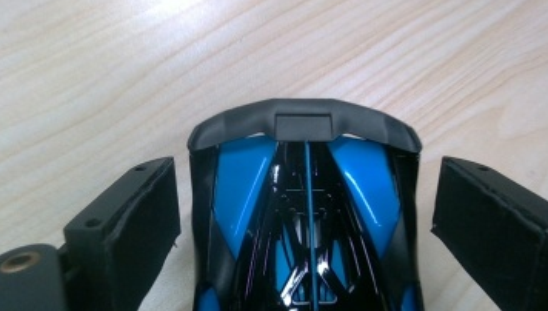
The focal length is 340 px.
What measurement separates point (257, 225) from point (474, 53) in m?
0.140

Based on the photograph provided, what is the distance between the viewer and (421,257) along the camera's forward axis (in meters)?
0.119

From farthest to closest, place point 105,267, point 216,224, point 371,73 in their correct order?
point 371,73, point 216,224, point 105,267

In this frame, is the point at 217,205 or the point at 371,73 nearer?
the point at 217,205

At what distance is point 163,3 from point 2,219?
114 millimetres

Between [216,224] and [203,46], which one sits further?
[203,46]

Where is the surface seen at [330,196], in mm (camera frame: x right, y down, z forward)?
(15, 11, 87)

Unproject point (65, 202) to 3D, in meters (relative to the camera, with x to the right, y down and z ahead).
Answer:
(-0.076, 0.017, 0.121)

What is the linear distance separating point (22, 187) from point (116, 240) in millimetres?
86

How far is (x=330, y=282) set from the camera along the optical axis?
81 mm

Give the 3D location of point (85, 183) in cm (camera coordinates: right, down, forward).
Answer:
(-7.0, 1.1, 12.4)

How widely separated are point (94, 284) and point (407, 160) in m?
0.086

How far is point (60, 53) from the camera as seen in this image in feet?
0.480

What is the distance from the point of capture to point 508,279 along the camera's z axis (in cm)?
6.4

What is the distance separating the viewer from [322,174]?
0.290 ft

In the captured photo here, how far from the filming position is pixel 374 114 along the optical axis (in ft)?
0.330

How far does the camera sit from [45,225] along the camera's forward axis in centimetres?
11.8

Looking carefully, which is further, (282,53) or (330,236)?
(282,53)

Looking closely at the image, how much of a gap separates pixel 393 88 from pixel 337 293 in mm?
99

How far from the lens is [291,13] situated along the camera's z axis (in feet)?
0.531

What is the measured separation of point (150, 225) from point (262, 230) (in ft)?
0.088

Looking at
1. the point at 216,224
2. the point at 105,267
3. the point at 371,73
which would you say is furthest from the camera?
the point at 371,73

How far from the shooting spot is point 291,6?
0.164 meters
